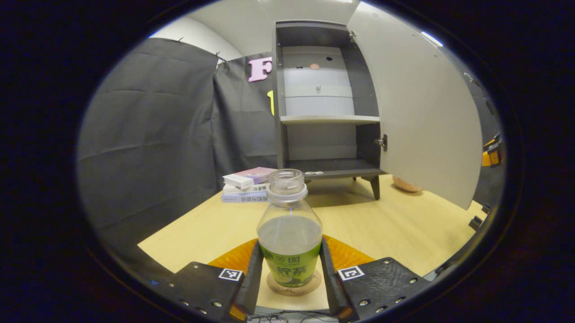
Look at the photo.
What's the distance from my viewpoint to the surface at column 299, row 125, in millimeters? Its depth is about 682mm.
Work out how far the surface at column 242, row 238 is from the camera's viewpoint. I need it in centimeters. Maybe 33.6cm.
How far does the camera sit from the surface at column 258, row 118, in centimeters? It's about 100.7cm away.
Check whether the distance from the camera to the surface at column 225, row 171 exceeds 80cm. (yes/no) yes
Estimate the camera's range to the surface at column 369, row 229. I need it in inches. Looks like 12.7in.
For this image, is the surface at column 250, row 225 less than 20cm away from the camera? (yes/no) no
